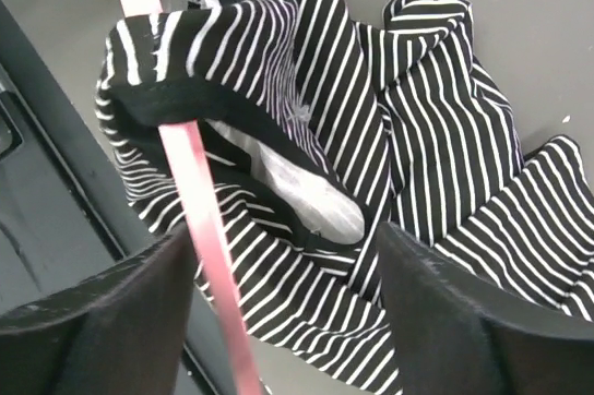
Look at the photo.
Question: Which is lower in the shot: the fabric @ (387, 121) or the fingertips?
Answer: In the shot, the fingertips appear lower than the fabric @ (387, 121).

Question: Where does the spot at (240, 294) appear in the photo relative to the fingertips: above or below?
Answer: In the photo, the spot at (240, 294) is below the fingertips.

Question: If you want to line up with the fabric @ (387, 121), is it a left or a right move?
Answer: For the fabric @ (387, 121), it's right.

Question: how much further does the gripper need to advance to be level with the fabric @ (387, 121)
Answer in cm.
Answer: Still 15.1 cm.

